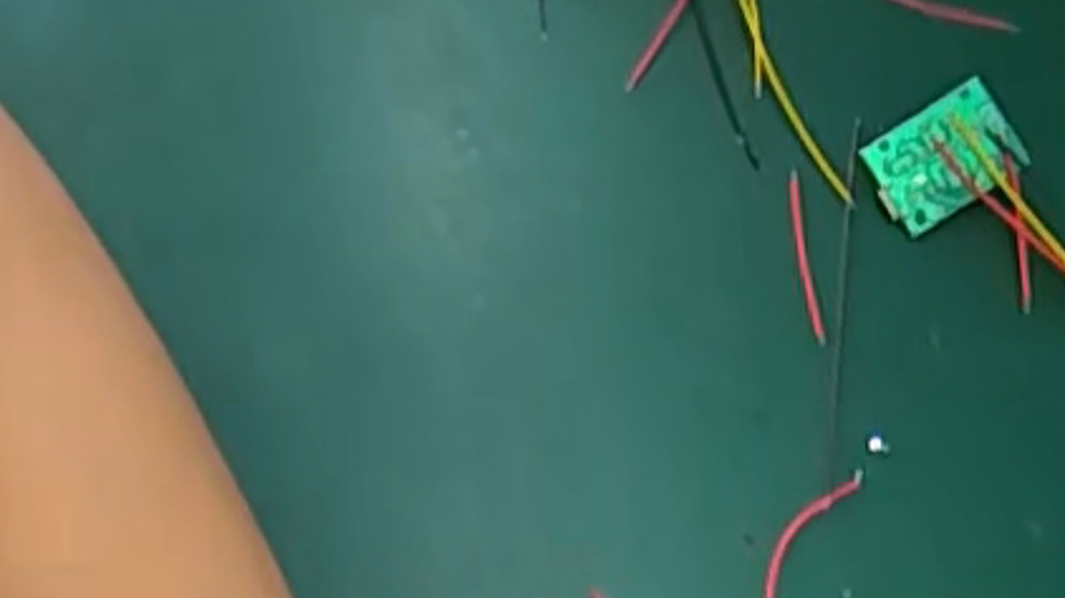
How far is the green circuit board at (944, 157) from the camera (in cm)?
36.5
